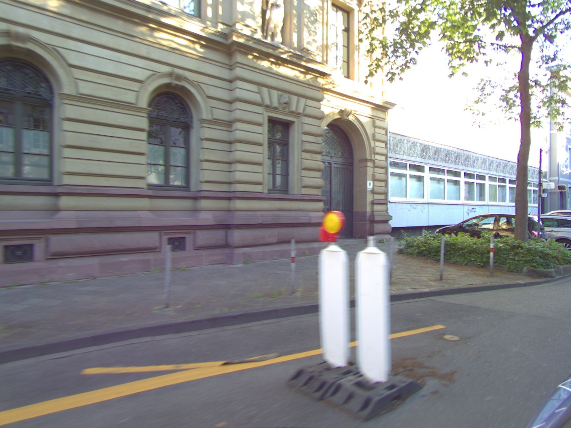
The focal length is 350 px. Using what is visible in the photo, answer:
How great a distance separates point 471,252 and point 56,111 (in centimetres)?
1091

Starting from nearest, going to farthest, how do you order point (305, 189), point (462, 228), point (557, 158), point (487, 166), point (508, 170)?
point (305, 189)
point (462, 228)
point (487, 166)
point (508, 170)
point (557, 158)

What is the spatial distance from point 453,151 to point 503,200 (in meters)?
7.62

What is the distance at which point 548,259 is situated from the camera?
8.92 m

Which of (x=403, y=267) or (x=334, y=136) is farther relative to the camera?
(x=334, y=136)

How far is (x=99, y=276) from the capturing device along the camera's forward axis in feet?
24.3

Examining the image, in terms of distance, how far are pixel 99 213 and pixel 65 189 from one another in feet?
2.55

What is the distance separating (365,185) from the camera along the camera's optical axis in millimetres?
14583

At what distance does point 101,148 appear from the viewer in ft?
25.2

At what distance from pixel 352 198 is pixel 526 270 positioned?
715cm

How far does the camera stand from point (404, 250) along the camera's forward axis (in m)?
11.5

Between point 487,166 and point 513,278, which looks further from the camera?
point 487,166

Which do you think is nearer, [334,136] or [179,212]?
[179,212]

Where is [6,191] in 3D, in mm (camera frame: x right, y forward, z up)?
(-5431, 6901, 417)

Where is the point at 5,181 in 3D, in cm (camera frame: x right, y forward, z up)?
(-558, 706, 62)

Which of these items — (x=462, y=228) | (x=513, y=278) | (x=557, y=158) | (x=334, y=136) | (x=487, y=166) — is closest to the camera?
(x=513, y=278)

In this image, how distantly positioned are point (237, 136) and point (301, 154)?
235 cm

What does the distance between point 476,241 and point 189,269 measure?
802cm

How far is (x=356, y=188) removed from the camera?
14.8 meters

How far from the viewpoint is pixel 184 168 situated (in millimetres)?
9566

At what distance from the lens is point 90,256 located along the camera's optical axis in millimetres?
7458

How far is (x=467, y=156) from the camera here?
66.7ft

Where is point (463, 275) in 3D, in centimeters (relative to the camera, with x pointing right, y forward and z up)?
(416, 828, -138)
